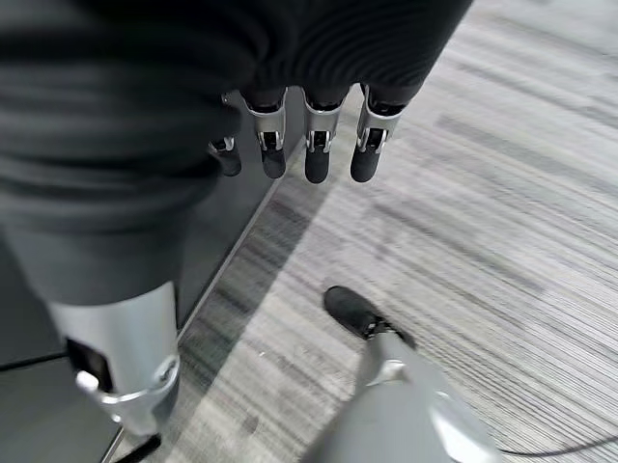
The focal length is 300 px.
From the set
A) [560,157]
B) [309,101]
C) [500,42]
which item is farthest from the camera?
[500,42]

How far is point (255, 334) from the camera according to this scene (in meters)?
0.61

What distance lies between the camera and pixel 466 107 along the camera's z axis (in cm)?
61.2

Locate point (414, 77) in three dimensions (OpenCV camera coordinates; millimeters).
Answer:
(35, -49, 89)

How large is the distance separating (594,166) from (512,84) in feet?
0.71

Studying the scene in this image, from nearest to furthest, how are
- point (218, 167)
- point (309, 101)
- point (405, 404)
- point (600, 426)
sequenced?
point (218, 167) < point (309, 101) < point (405, 404) < point (600, 426)

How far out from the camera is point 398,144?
619mm

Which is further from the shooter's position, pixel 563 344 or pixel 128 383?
pixel 563 344

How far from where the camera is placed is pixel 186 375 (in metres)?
0.62

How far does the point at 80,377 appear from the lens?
0.07m

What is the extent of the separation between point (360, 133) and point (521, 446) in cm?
60.3

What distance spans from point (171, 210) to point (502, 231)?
628mm

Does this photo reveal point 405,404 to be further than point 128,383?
Yes

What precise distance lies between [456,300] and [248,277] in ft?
1.29

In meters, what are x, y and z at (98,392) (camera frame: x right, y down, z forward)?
(-0.046, 0.035, 0.072)

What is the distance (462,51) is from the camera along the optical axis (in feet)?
2.11

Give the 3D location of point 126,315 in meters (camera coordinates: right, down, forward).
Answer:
(-0.036, 0.015, 0.066)

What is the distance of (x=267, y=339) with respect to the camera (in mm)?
599

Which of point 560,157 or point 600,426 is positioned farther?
point 560,157

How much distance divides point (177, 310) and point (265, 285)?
274mm

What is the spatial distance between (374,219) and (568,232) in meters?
0.33

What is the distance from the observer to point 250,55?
63 mm

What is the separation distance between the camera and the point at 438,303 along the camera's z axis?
544mm
